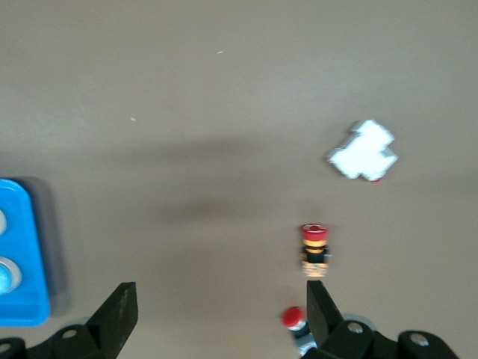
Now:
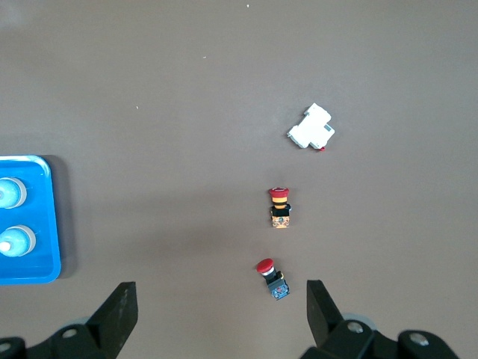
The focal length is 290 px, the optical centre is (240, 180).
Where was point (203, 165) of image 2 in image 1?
[217, 194]
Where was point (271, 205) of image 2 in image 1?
[303, 245]
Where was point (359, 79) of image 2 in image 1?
[434, 83]
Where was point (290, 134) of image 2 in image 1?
[333, 160]
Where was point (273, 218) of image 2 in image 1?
[305, 264]
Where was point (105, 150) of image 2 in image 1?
[95, 172]
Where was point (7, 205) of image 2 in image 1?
out of view
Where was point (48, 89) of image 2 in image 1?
[20, 93]
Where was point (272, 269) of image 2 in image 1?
[300, 324]
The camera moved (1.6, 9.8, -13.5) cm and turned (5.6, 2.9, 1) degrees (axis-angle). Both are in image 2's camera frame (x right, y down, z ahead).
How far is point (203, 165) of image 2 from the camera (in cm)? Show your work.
Same point in image 1: (217, 194)
Lens distortion: small
Corrected for the turn = (217, 194) rotated by (-5.6, -2.9, -1) degrees = (202, 223)
Parallax in y = 223 − 165 = 58 px
Pixels from centre = 223 − 180 = 43 px
Depth = (focal length × move down − pixels from centre × move ahead) / parallax = (290 × 9.8 − 43 × (-13.5)) / 58 = (2842 − (-580.5)) / 58 = 3422.5 / 58 = 59.0 cm
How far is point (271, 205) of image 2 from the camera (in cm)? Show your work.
Same point in image 1: (303, 245)
Lens distortion: small
Corrected for the turn = (303, 245) rotated by (-5.6, -2.9, -1) degrees = (291, 274)
Parallax in y = 274 − 205 = 69 px
Pixels from centre = 274 − 180 = 94 px
Depth = (focal length × move down − pixels from centre × move ahead) / parallax = (290 × 9.8 − 94 × (-13.5)) / 69 = (2842 − (-1269)) / 69 = 4111 / 69 = 59.6 cm
